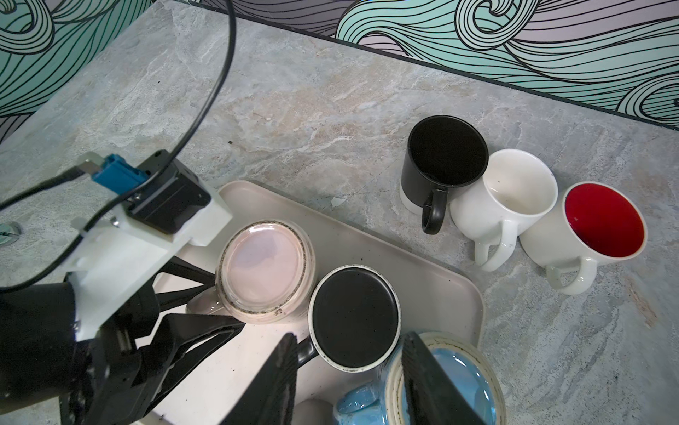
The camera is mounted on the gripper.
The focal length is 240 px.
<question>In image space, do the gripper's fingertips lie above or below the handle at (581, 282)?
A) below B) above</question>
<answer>A</answer>
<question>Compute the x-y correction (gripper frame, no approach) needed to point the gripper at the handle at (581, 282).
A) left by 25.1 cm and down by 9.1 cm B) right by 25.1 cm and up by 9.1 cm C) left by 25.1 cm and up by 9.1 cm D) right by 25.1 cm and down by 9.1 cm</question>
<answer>D</answer>
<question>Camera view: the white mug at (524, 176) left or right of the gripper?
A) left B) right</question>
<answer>B</answer>
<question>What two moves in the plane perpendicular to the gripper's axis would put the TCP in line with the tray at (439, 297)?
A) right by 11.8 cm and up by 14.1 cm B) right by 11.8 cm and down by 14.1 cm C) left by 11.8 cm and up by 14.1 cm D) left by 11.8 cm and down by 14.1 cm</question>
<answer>B</answer>
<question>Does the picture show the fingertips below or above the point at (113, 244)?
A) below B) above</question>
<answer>A</answer>
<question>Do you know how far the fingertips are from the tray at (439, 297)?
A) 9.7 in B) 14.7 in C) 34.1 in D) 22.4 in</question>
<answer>A</answer>
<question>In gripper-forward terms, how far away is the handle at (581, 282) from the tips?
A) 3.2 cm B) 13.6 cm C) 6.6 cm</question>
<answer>B</answer>
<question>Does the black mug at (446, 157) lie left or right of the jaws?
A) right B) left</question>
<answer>A</answer>
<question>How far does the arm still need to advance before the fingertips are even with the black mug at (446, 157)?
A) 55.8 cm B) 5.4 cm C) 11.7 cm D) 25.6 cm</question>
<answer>D</answer>
